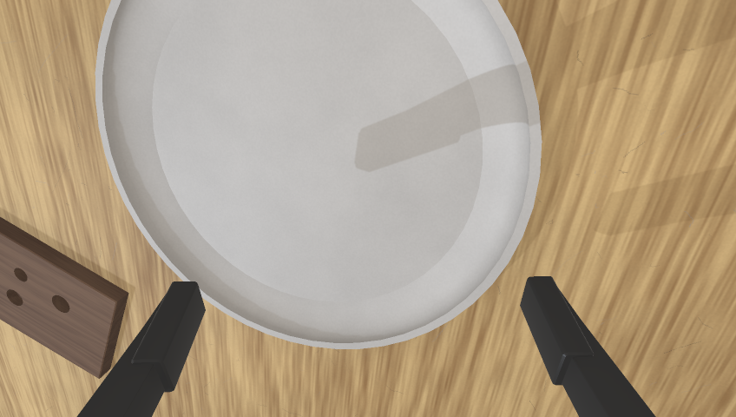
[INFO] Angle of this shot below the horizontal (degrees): 62
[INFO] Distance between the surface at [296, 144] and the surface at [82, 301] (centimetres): 15
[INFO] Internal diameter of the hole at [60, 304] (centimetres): 1
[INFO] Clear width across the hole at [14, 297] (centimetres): 1
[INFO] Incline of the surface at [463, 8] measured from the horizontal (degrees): 27
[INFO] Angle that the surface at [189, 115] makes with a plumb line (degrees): 90
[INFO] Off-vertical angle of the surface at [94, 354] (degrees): 90
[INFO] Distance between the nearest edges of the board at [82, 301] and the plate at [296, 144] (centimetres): 5
